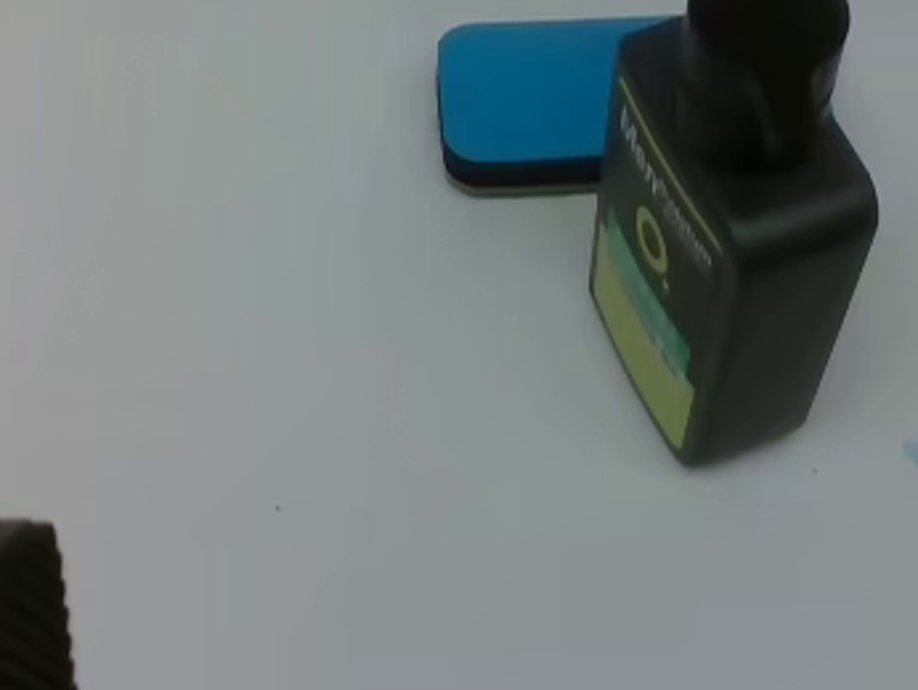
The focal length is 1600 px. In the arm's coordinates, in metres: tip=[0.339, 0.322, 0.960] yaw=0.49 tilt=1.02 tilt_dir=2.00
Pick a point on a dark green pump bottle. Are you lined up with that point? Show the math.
Dark green pump bottle: pixel (736, 203)
Where the gripper would land if lowered vertically: below the image
Offset right in the image: about 0.053 m
Offset up in the image: about 0.133 m
Image right, in the arm's axes = (cos(yaw), sin(yaw)) = (cos(0.49), sin(0.49)) = (0.882, 0.471)
Image up, in the arm's axes = (-sin(yaw), cos(yaw)) = (-0.471, 0.882)
Move = offset right * image right + offset up * image up = 0.053 * (0.882, 0.471) + 0.133 * (-0.471, 0.882) = (-0.016, 0.142) m
Target = tip + move = (0.339, 0.322) + (-0.016, 0.142) = (0.323, 0.464) m
Length of the move = sqrt((-0.016)^2 + 0.142^2) = 0.143 m
Lined up (within 0.02 m)? 0.143 >= 0.02, so no
